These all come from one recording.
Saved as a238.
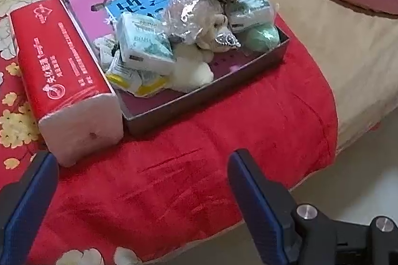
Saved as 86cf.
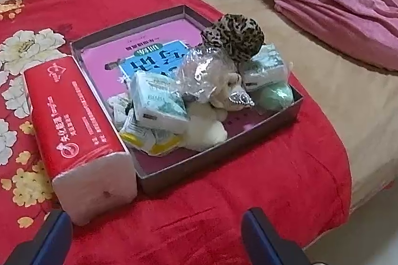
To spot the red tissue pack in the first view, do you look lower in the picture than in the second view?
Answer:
No.
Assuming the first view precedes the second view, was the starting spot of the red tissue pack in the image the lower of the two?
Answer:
No.
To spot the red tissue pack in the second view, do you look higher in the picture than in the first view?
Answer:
No.
